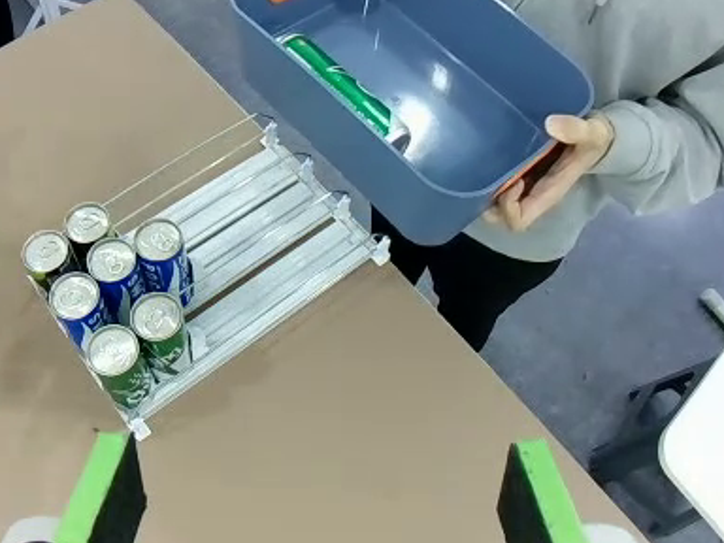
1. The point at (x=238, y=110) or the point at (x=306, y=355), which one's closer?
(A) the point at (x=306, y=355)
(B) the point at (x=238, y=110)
A
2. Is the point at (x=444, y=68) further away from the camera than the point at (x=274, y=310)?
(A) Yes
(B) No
B
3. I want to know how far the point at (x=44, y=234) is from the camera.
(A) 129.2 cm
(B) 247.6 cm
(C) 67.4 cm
C
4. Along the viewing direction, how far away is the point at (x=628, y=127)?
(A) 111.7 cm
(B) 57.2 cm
B
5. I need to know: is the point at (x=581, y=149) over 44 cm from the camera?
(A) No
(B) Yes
B
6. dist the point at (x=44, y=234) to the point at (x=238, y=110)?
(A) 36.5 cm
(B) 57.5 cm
A
